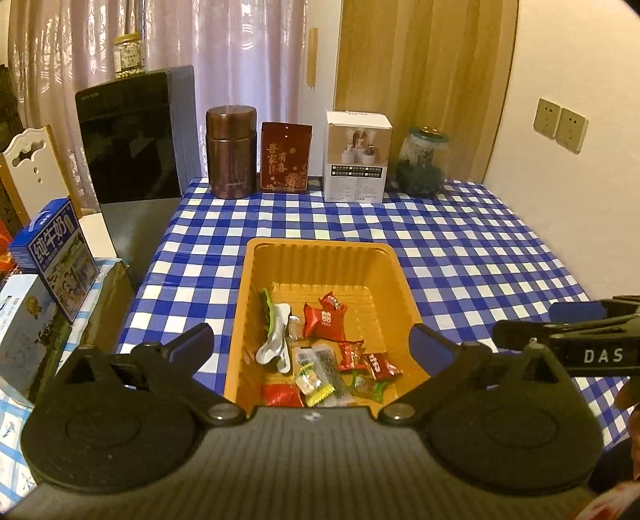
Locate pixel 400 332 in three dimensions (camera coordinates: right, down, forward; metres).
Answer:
(0.112, 0.099, 0.354)

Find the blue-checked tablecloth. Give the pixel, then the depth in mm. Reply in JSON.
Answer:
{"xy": [459, 260], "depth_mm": 527}

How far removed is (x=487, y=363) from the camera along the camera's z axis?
3.07 inches

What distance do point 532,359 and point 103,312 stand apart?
1000mm

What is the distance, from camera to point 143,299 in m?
0.400

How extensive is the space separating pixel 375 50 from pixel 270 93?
919 millimetres

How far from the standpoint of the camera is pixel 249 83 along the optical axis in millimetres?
1318

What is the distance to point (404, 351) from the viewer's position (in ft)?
1.106

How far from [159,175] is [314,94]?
583 millimetres

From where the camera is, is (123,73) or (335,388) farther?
(123,73)

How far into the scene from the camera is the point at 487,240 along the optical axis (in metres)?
0.588

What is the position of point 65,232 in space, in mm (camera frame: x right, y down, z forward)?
(-683, -59, 619)

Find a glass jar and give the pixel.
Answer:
(420, 164)

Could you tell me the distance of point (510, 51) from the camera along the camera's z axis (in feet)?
1.836

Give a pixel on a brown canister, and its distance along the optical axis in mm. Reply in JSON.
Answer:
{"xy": [231, 152], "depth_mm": 594}

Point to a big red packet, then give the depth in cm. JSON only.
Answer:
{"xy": [324, 320], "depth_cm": 36.8}

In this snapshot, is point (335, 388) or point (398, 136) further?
point (398, 136)

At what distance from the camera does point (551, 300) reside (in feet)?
1.444

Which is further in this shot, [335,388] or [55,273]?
[55,273]

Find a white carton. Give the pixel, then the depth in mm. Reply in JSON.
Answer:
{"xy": [355, 156], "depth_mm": 603}

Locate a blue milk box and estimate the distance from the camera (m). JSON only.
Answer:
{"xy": [55, 256], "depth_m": 0.577}

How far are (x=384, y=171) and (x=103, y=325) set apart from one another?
911 mm

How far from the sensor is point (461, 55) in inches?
22.90
